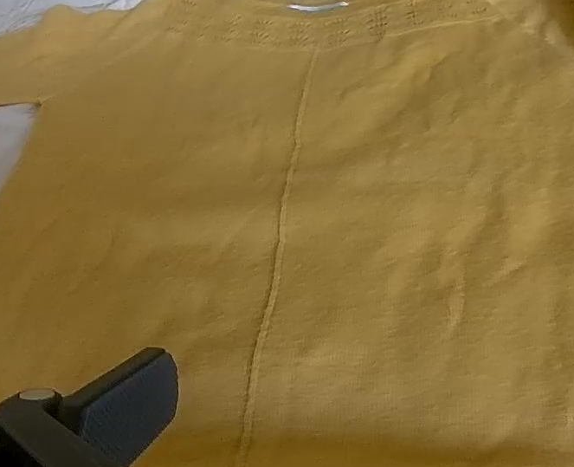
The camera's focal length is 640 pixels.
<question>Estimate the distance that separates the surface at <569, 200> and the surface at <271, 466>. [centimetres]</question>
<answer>approx. 19.9 cm</answer>
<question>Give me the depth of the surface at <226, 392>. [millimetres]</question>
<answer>approx. 267 mm</answer>
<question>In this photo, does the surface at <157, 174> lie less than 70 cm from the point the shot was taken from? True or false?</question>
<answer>true</answer>
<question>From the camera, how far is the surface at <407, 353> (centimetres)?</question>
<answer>approx. 26.2 cm</answer>
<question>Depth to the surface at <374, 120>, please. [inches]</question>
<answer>approx. 15.1 in</answer>
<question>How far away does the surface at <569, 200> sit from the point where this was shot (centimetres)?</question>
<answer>approx. 30.7 cm</answer>
